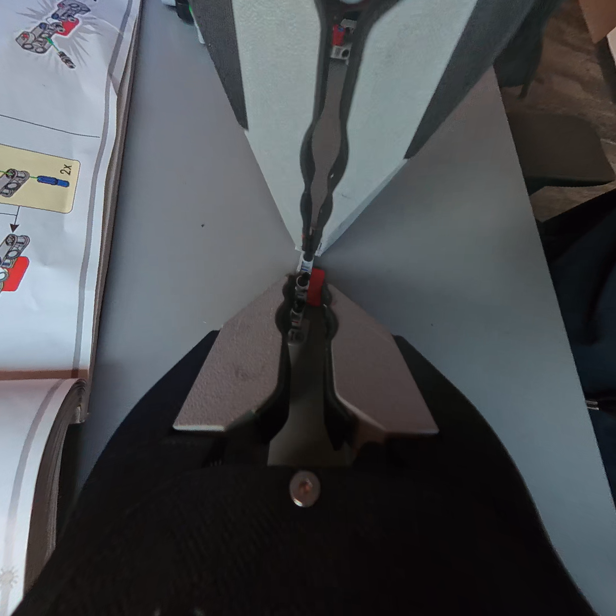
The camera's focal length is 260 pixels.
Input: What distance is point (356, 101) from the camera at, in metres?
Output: Around 0.083 metres
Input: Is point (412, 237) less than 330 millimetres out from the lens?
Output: Yep
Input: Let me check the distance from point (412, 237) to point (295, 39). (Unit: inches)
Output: Around 5.5 inches
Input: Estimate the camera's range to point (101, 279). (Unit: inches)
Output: Around 4.9 inches
